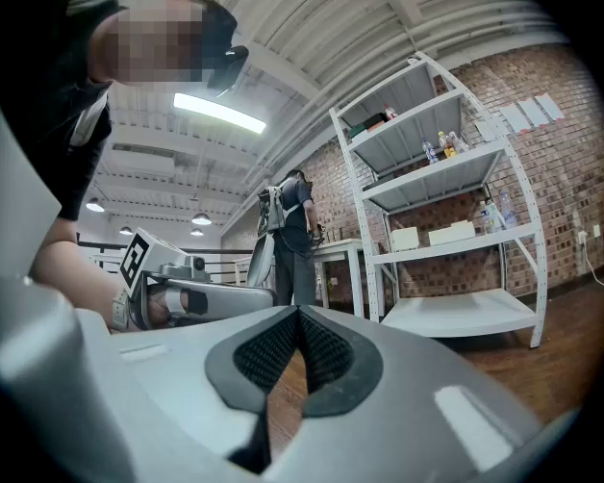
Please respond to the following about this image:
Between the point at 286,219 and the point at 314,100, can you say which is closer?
the point at 286,219

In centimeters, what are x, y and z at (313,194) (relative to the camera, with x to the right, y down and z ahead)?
(16.0, -67.5, 202.9)

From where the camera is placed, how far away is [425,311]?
0.739m

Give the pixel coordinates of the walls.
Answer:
(564,157)

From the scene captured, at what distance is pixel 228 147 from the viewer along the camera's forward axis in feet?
7.297

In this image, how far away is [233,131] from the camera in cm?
192.9

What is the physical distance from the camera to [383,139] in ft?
2.792

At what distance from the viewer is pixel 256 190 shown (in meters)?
3.256

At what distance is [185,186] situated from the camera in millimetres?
2960

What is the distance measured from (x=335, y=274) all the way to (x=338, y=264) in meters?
0.140

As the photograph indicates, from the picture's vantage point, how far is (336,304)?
1694 millimetres

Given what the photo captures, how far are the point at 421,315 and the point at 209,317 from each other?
3.626 ft

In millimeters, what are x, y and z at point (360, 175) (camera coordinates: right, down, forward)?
(676, -760, 1519)

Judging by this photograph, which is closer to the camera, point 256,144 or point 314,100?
point 314,100

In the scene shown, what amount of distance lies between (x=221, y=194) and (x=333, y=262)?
139.54 inches

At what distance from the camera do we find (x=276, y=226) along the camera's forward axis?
3.448ft

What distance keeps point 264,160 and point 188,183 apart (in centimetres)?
220.3
